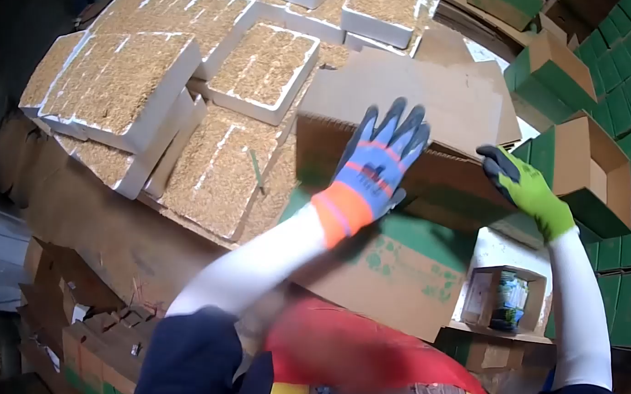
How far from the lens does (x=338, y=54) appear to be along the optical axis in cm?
67.4

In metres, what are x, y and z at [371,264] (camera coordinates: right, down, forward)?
(0.115, 0.142, 0.573)

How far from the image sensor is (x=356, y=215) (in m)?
0.333

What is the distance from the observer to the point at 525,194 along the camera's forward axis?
0.296 m

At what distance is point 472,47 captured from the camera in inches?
32.39

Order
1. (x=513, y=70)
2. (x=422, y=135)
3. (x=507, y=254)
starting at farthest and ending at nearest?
(x=513, y=70) → (x=507, y=254) → (x=422, y=135)

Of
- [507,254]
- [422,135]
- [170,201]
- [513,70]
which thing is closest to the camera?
[422,135]

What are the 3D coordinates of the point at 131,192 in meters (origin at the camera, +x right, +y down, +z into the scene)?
(-0.362, -0.005, 0.462)

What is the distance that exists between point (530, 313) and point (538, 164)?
37.0 cm

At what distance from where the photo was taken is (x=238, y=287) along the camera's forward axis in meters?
0.295

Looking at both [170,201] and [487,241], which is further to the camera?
[487,241]

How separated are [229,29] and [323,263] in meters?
0.551

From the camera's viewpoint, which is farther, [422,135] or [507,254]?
[507,254]

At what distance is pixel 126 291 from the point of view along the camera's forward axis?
125.1 centimetres

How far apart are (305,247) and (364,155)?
0.426 feet

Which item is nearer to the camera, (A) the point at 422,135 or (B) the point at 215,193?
(A) the point at 422,135

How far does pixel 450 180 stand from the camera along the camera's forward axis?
1.442 feet

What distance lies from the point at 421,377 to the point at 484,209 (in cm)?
47.0

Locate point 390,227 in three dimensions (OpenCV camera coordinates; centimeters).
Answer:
(16.2, 6.7, 59.5)

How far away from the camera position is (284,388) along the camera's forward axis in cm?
19.0

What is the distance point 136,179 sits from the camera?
45.1 cm

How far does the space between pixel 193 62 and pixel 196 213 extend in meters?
0.306

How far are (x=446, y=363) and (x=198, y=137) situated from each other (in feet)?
2.042
